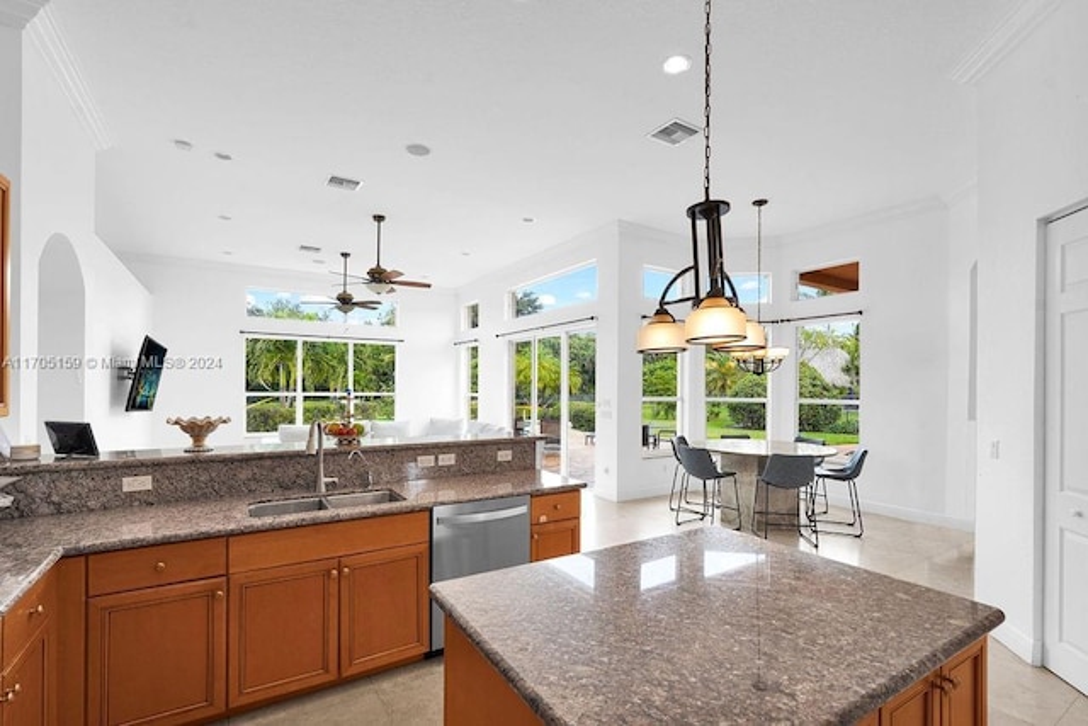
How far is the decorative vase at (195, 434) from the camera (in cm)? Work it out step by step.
Endpoints: (166, 422), (231, 420)
Actual span ≈ 34.0 cm
Span in pixels = √((231 − 166)² + (422 − 420)²) = 65 px
Focal length ≈ 540 px
Depth = focal length × actual span ÷ span in pixels = 540 × 34.0 ÷ 65 = 282.5 cm
